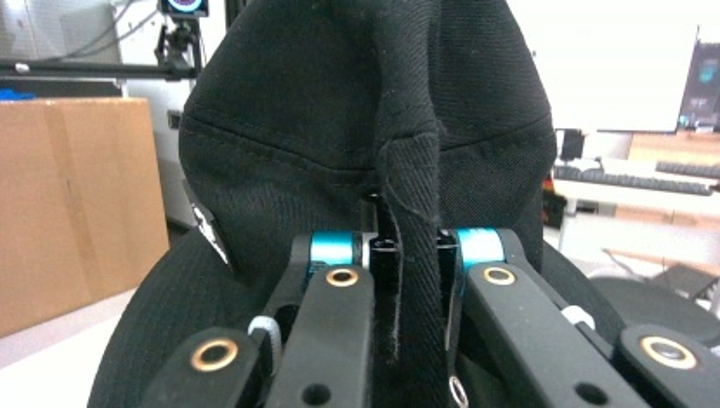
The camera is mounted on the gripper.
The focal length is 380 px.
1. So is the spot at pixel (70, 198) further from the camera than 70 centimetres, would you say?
yes
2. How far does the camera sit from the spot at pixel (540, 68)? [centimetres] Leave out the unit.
150.1
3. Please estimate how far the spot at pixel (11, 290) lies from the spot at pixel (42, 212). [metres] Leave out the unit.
0.350
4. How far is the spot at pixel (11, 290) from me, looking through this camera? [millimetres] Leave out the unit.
1566
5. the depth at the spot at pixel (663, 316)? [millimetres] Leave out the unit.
949
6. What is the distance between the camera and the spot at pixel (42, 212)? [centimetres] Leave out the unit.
157.4
